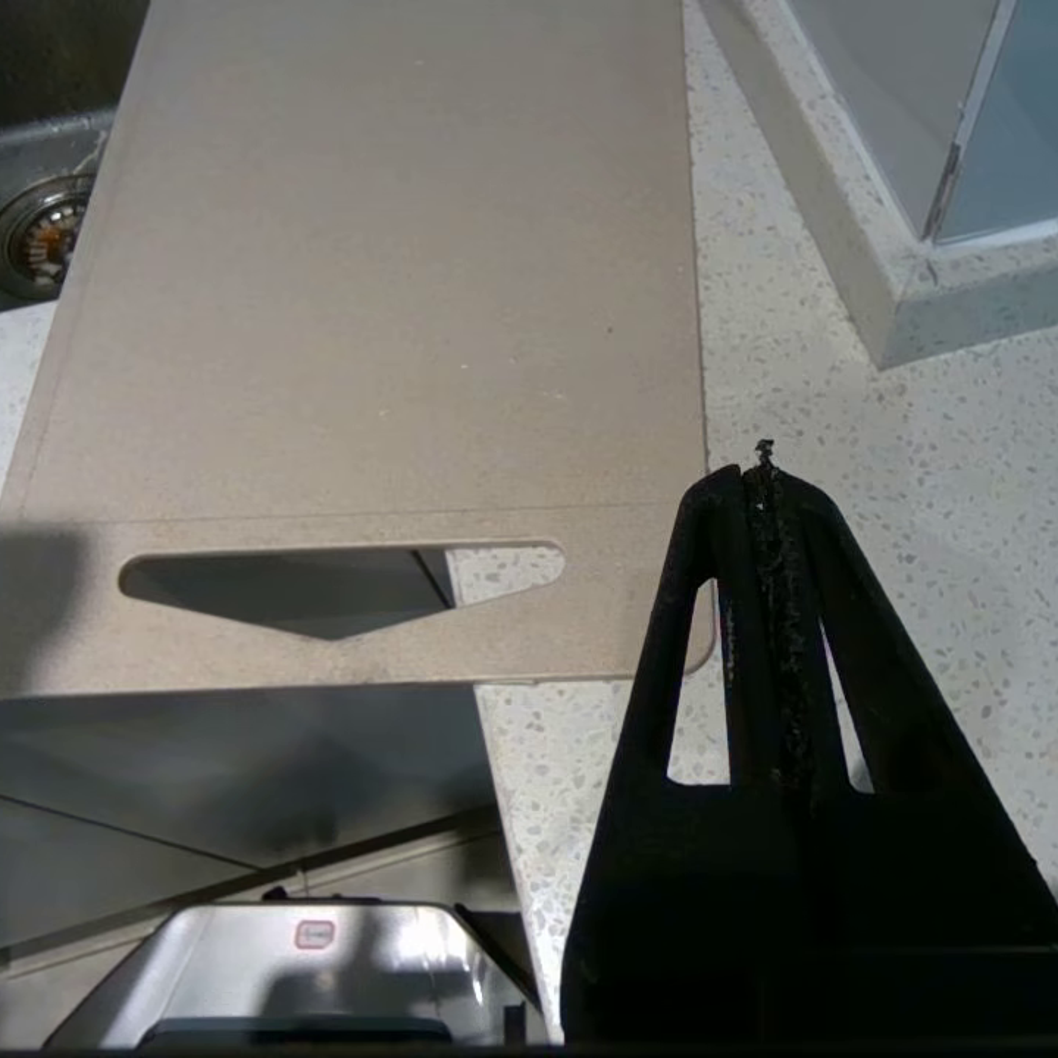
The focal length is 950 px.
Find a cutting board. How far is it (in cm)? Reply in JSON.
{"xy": [371, 362], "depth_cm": 37.2}
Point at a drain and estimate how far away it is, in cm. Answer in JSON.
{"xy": [31, 237], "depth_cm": 66.7}
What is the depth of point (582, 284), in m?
0.387
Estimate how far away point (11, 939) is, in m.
1.011
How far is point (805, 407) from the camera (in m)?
0.365
